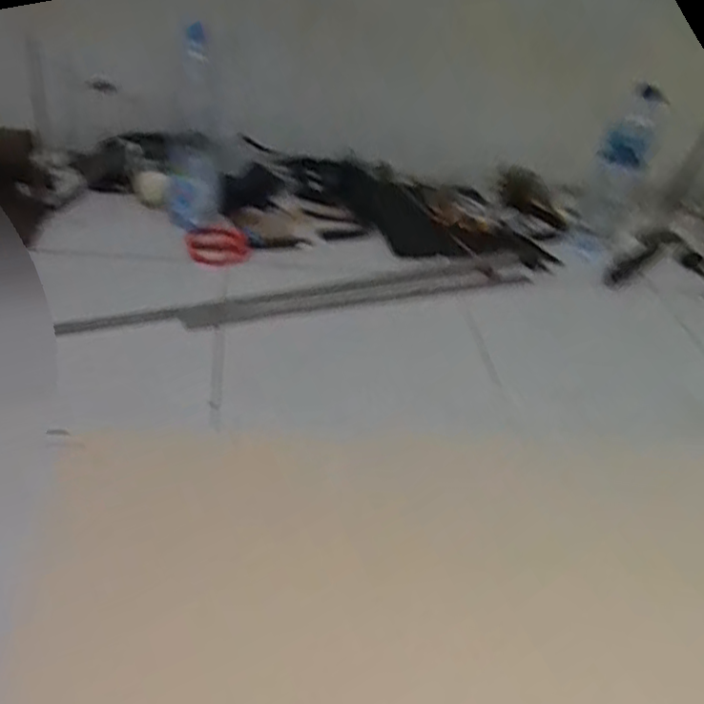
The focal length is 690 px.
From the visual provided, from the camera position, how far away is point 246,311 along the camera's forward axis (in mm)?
1023

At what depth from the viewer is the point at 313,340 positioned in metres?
1.022

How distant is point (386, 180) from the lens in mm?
1403

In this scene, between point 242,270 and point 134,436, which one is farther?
point 242,270

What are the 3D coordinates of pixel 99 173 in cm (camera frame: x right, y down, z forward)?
(-41.6, -29.5, 113.8)

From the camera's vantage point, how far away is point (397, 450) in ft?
2.784

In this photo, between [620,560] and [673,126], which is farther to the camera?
[673,126]

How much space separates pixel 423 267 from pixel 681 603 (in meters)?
0.632

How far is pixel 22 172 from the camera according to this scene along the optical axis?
39.04 inches

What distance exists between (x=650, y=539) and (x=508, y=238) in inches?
24.00

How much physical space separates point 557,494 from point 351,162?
30.38 inches

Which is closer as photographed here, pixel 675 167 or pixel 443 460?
pixel 443 460

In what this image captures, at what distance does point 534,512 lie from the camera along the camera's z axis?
2.851ft

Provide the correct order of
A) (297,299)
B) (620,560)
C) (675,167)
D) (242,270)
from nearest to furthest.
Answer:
(620,560) → (297,299) → (242,270) → (675,167)

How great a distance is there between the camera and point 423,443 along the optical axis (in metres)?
0.879

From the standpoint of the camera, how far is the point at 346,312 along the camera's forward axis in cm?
108.5

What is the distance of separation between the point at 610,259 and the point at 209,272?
752 mm

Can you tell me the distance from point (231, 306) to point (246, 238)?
6.82 inches

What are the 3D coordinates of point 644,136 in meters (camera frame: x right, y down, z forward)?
(0.523, -0.385, 1.232)

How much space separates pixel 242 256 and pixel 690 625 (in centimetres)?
83.5

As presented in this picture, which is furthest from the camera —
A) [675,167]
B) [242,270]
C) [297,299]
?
[675,167]

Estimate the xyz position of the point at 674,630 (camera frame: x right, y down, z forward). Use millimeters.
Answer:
(385, 332, 822)

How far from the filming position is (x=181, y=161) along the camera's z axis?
1.047 meters
